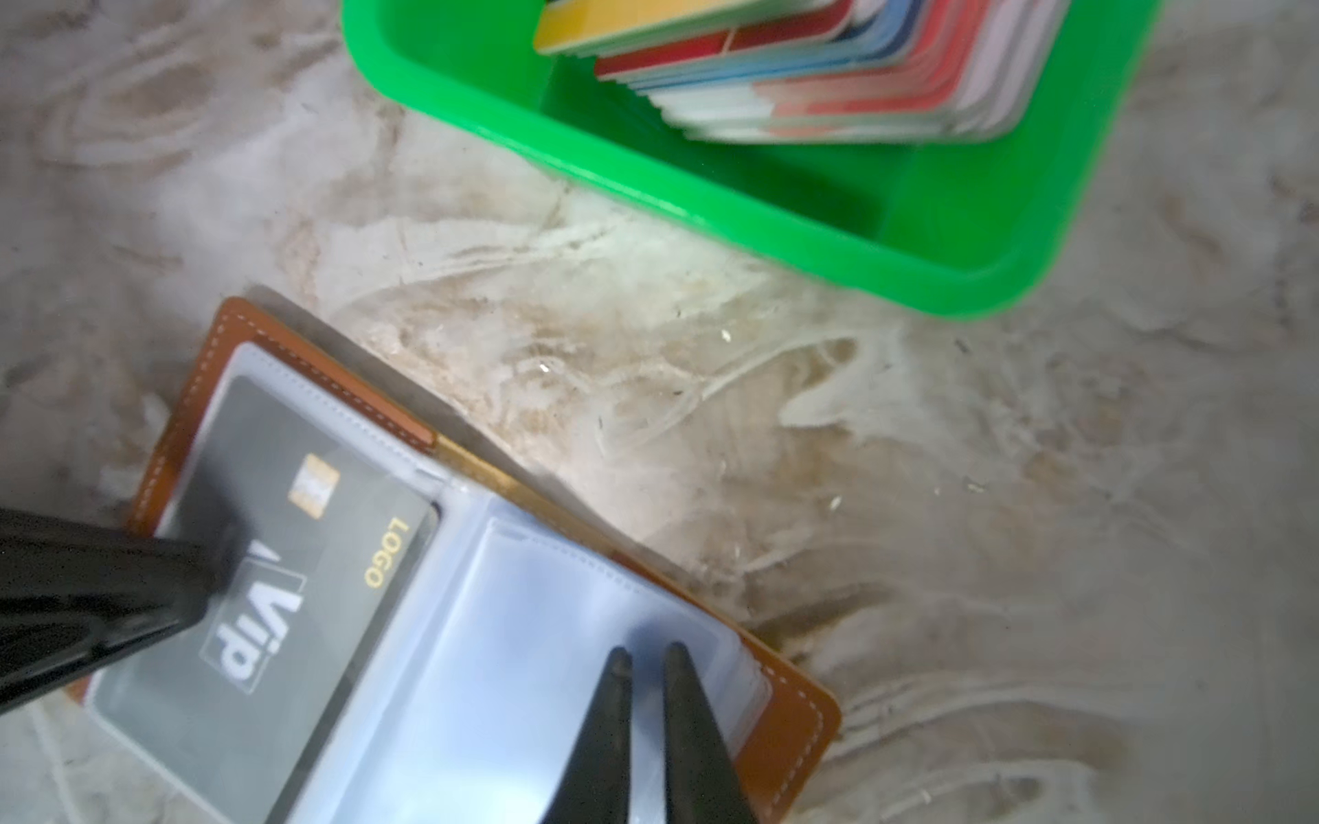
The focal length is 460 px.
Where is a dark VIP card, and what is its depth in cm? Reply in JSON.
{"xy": [231, 699], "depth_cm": 10.4}
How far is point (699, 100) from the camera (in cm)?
8.6
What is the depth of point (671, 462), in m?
0.10
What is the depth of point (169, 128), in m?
0.11
